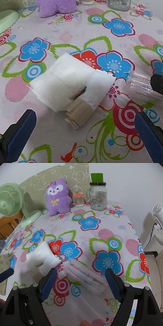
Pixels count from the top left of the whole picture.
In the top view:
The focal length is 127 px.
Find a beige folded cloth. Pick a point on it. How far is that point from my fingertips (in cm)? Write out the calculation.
Where the fingertips would meet: at (84, 108), depth ~ 13.1 cm
Beige folded cloth: at (80, 113), depth ~ 15.4 cm
Ahead = object depth - fingertip depth = 15.4 - 13.1 = 2.3 cm
Right of the fingertips ~ -0.5 cm
Down from the fingertips ~ 1.3 cm
Distance = sqrt(ahead**2 + right**2 + down**2) = sqrt(2.3**2 + (-0.5)**2 + 1.3**2) = 2.7 cm
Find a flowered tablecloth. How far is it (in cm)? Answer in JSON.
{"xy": [79, 30], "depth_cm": 29.5}
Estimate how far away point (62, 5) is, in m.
0.325
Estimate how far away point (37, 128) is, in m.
0.161
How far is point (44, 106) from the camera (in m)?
0.182
